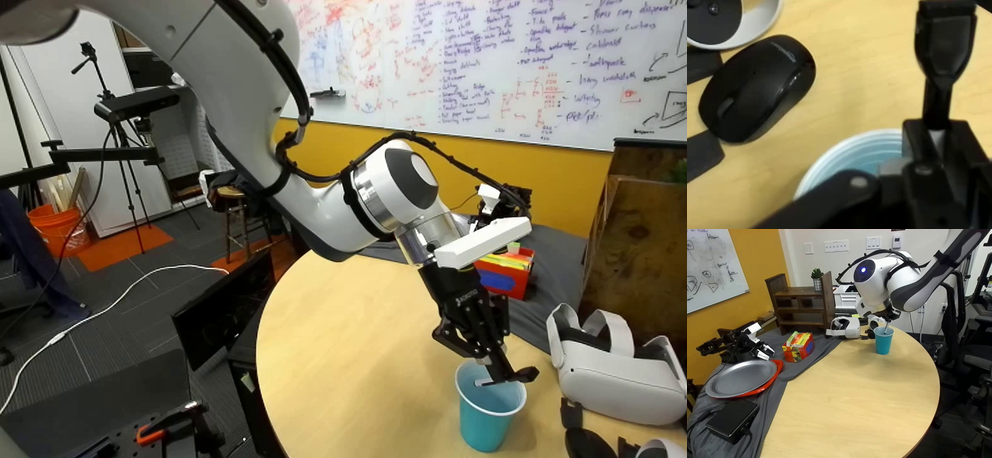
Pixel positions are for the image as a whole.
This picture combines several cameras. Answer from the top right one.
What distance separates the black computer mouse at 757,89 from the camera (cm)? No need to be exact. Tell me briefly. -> It's roughly 33 cm from the lens.
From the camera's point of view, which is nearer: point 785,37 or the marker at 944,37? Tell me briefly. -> Going with the marker at 944,37.
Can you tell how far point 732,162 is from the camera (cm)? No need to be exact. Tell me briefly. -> The camera is 34 cm from point 732,162.
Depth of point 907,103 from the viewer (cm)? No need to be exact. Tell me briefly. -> About 36 cm.
